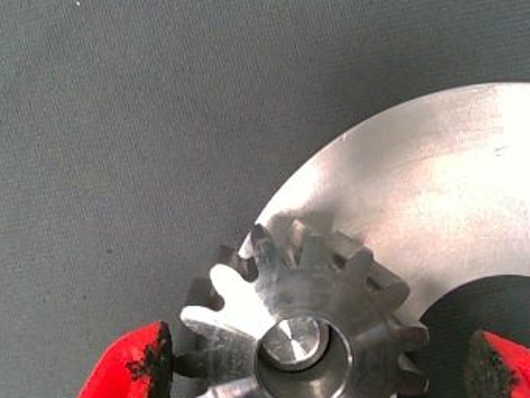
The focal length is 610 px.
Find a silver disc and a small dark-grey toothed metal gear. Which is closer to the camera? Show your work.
Silver disc: pixel (471, 183), depth ≈ 13.2 cm
Small dark-grey toothed metal gear: pixel (303, 362), depth ≈ 9.6 cm
Depths: 9.6 < 13.2
Closer to the camera: small dark-grey toothed metal gear
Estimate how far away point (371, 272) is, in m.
0.100
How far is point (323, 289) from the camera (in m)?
0.092
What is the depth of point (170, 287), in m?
0.143
